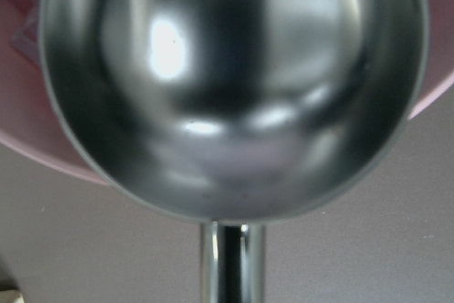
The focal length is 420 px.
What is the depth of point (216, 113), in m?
0.119
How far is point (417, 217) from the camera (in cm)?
22.8
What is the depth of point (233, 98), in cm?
11.8
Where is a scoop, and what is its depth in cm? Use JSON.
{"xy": [231, 81], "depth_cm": 11.8}
